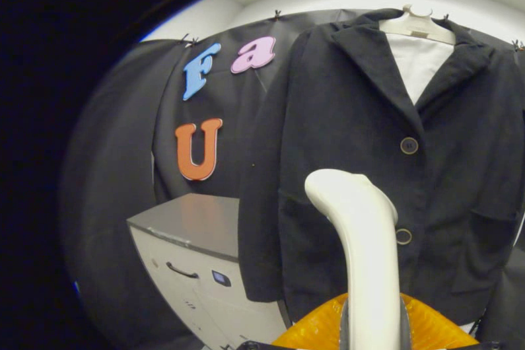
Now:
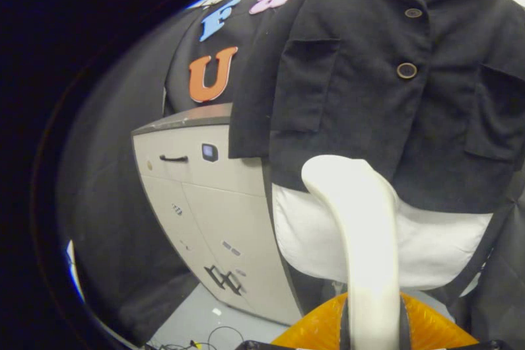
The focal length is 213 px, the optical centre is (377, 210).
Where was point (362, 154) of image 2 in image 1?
hidden
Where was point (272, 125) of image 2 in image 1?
[285, 276]
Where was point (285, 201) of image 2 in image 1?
hidden
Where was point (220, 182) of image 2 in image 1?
[234, 300]
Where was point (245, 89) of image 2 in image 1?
[249, 238]
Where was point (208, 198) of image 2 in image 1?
[221, 307]
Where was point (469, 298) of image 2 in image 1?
out of view
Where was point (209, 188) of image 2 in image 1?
[222, 301]
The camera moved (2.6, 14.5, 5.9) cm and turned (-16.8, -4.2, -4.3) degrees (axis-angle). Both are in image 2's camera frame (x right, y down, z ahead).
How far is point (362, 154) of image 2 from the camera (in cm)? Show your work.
Same point in image 1: hidden, so can't triangulate
Depth by eye ≈ 25.4 cm
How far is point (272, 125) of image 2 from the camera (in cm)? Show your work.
Same point in image 1: (285, 276)
Lens distortion: too large to triangulate
Depth by eye ≈ 23.8 cm
